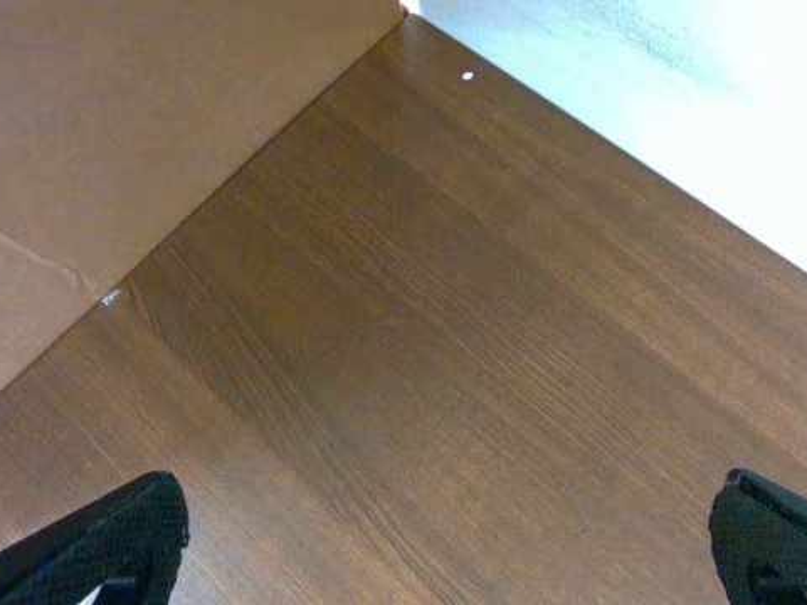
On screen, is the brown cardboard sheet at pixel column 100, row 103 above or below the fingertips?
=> above
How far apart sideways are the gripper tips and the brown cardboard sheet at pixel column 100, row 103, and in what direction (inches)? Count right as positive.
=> -10.3
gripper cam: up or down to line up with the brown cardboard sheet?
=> up
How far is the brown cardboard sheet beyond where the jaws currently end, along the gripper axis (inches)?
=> 13.6
